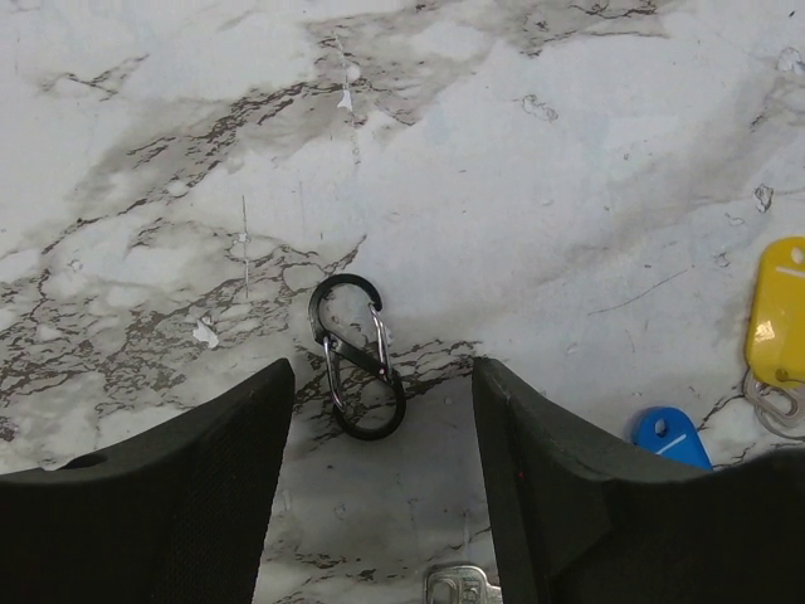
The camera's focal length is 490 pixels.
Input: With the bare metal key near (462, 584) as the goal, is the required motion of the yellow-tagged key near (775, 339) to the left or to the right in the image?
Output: left
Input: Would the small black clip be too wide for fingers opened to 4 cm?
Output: no
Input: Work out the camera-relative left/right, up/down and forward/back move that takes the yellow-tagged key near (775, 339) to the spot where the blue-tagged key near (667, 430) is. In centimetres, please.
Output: left by 3.4, then down by 2.9, then forward by 0.0
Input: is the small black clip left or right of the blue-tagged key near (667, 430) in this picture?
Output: left
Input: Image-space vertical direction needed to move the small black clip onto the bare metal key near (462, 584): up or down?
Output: down
